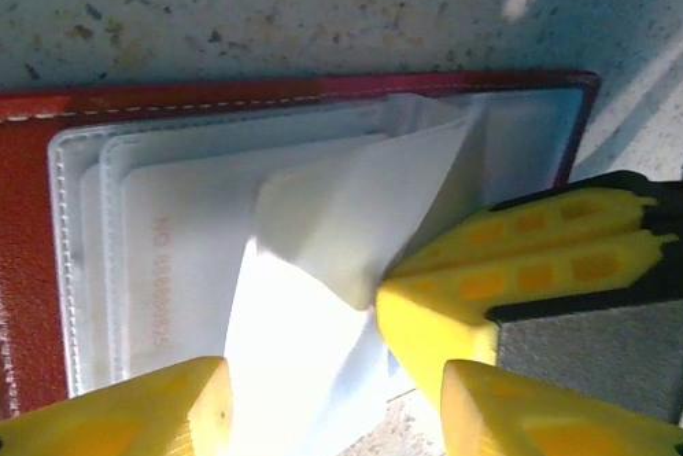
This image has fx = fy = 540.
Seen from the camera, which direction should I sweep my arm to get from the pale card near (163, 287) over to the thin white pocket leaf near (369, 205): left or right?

Right

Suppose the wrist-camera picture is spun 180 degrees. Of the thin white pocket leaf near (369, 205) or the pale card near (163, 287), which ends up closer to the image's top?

The pale card

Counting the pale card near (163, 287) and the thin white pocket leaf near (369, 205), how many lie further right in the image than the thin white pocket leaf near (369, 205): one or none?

None

